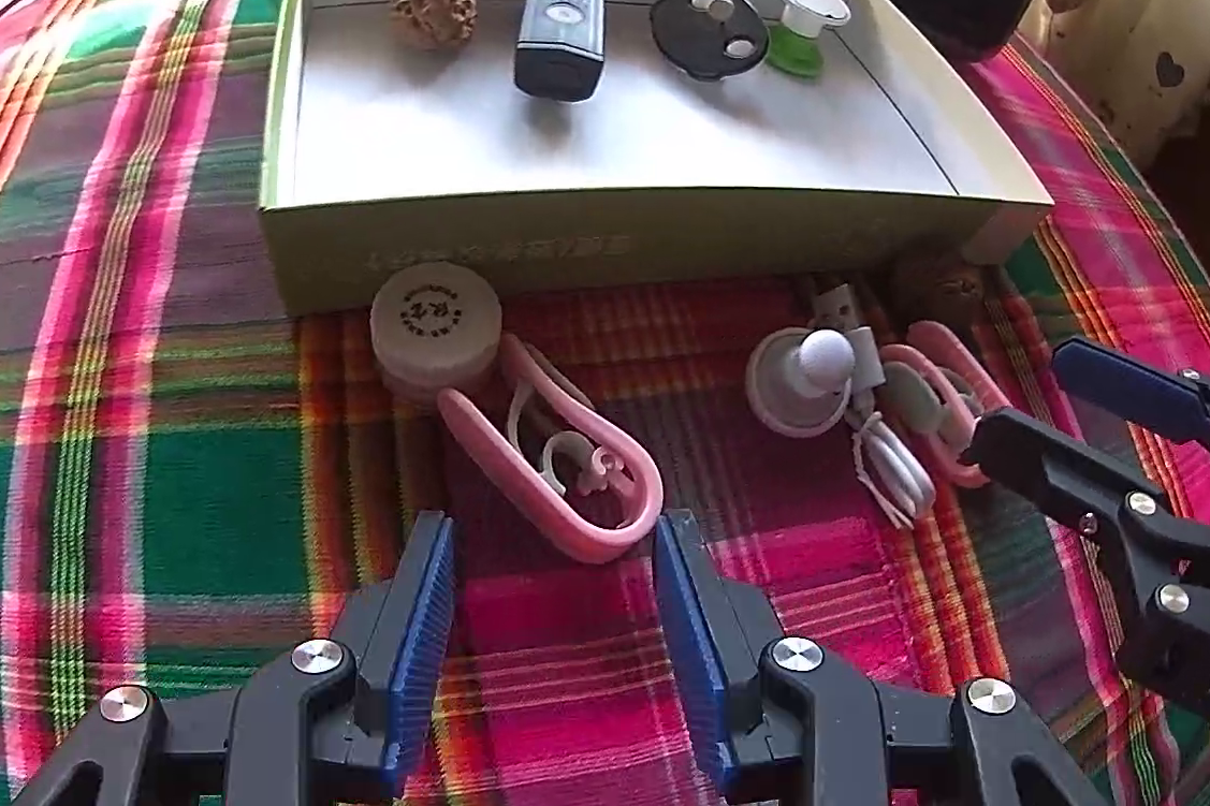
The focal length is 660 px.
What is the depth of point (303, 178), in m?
0.17
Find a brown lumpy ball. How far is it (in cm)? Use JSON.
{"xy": [435, 6], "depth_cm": 18.6}
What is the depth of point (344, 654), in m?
0.08
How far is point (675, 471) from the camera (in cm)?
14.4
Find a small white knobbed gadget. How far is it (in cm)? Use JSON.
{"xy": [799, 375], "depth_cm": 14.1}
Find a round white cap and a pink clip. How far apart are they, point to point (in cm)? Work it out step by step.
Round white cap: at (435, 322), depth ≈ 13.1 cm
Pink clip: at (608, 457), depth ≈ 13.2 cm
Offset across the image ≈ 4.4 cm
Depth offset = 13.2 − 13.1 = 0.1 cm
Straight-line distance = √(offset across the image² + depth offset²) = √(4.4² + 0.1²) = 4.4 cm
